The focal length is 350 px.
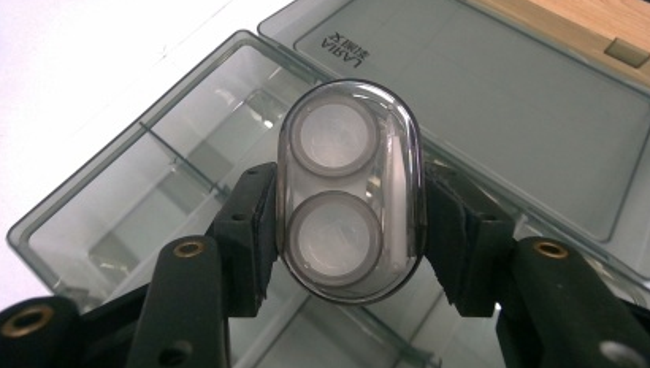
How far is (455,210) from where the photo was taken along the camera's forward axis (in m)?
0.078

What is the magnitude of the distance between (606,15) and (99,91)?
335 millimetres

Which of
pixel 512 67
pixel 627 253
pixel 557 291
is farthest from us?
pixel 512 67

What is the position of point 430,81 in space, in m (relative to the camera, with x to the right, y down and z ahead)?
(0.060, -0.059, 0.198)

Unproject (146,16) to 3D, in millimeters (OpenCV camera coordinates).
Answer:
(-115, -108, 219)

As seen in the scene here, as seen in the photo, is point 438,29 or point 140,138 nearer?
point 140,138

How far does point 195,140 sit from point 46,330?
0.470ft

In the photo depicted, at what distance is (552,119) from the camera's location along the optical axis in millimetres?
188

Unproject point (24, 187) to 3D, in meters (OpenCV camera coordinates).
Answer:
(-0.156, 0.002, 0.176)

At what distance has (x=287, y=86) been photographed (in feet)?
0.645

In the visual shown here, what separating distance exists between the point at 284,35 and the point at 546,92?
0.156 m

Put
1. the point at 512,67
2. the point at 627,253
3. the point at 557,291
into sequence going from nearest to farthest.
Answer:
1. the point at 557,291
2. the point at 627,253
3. the point at 512,67

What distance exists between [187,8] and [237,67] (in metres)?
0.061

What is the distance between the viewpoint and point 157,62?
20.5 centimetres

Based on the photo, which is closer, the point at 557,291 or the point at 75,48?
the point at 557,291

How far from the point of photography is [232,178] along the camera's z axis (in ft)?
0.576

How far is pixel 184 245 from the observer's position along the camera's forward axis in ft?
0.231

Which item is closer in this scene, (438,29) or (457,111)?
(457,111)

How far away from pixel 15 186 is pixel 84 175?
36mm

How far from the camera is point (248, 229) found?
71 mm

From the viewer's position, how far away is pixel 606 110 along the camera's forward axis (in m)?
0.190

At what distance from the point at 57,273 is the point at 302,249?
0.143 meters

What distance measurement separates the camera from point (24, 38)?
0.213 meters
